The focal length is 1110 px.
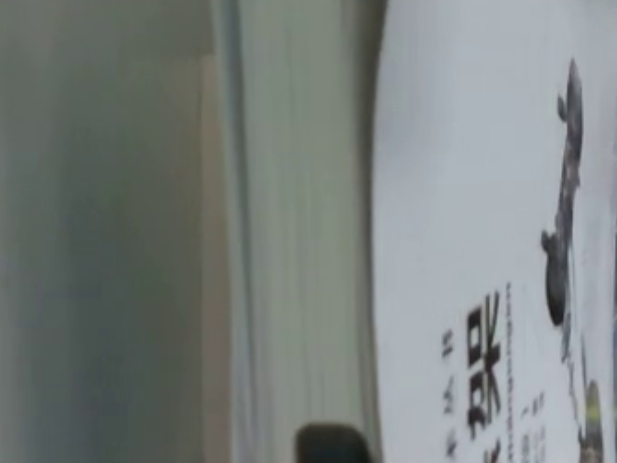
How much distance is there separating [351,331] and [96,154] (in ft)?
0.281

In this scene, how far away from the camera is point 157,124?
0.795ft

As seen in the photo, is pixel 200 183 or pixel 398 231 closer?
pixel 398 231

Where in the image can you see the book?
[481,137]

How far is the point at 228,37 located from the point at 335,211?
30 mm

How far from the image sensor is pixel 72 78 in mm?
214

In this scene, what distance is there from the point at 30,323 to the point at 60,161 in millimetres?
32

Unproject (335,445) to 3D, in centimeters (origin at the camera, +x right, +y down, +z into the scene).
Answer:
(0.2, 2.0, 10.5)

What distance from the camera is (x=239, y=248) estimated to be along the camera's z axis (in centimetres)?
16.1

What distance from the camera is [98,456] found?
0.729 feet

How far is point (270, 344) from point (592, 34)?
16.6cm

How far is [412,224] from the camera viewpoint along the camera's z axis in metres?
0.171

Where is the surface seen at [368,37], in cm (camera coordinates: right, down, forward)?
(0.8, -2.7, 15.7)

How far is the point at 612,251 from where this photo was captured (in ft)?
1.109

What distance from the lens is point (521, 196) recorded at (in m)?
0.236

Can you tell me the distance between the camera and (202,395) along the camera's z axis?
26.0 cm

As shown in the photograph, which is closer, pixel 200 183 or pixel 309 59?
pixel 309 59
